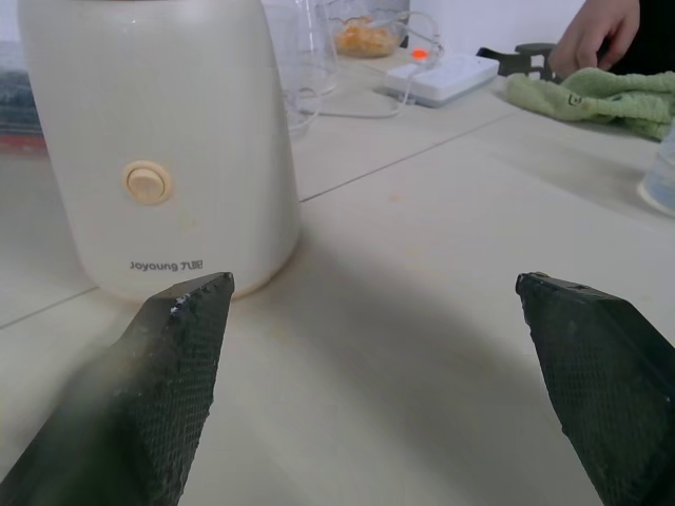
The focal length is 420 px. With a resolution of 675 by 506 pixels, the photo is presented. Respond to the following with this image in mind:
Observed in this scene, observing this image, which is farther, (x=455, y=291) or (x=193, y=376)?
(x=455, y=291)

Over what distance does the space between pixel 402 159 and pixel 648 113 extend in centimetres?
28.3

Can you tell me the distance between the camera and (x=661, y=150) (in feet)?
1.117

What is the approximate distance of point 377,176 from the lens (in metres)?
0.372

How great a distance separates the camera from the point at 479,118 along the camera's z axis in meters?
0.496

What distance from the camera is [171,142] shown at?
18.2 cm

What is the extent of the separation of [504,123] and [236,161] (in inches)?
15.53

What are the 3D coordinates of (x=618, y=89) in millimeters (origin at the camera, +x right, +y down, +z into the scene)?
(322, -190, 465)

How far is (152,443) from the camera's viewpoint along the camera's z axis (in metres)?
0.060

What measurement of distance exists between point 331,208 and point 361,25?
1.644 feet

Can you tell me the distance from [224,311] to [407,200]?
26.4 cm

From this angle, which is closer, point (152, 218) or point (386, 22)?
point (152, 218)

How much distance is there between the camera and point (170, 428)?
0.065 metres

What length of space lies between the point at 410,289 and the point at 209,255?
0.392ft

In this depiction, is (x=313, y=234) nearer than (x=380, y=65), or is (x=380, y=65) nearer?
(x=313, y=234)

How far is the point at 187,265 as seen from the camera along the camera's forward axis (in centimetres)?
21.6

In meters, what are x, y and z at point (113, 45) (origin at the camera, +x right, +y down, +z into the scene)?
(-0.088, -0.083, 0.162)

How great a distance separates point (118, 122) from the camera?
0.176 metres

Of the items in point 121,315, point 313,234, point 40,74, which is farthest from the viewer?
point 313,234

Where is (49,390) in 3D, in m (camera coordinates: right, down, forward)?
(-0.136, 0.065, 0.194)

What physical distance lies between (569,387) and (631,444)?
17mm

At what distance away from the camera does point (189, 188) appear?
0.639 ft

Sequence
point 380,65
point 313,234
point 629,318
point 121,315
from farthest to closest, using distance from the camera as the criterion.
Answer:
point 380,65 > point 313,234 > point 121,315 > point 629,318
